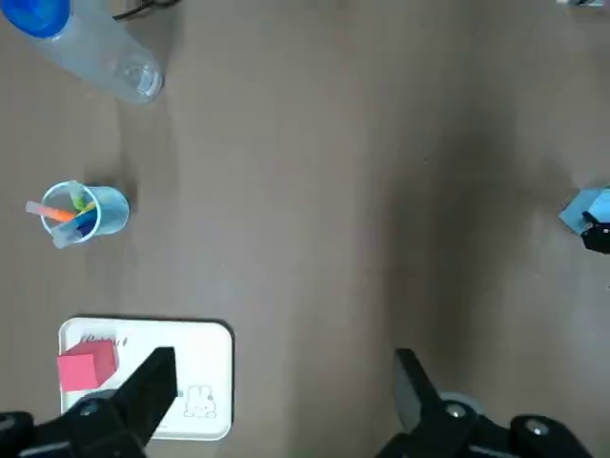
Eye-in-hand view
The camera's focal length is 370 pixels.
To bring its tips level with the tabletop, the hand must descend 48.4 cm.
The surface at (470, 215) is 0.0 cm above the tabletop.
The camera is 63.4 cm above the tabletop.
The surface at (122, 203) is 1.9 cm above the tabletop.
